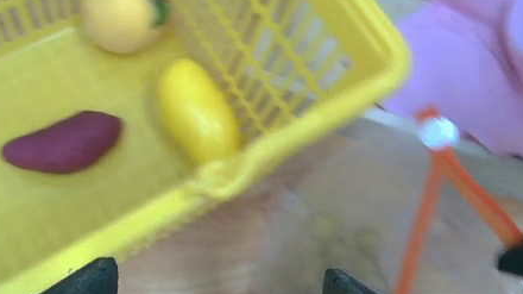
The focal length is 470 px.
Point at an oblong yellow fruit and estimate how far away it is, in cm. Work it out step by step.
Position in the image: (197, 117)
Opposite edges: (167, 132), (223, 95)
Size in the image = √((223 - 167)² + (132 - 95)²) = 67 px
Physical size ≈ 6.5 cm
Distance = focal length × physical size / size in the image = 470 × 6.5 / 67 = 45.6 cm
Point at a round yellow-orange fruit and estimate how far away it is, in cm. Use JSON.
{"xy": [124, 7], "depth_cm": 43.8}
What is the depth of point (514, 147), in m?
0.460
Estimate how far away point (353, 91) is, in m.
0.261
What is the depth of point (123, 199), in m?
0.467
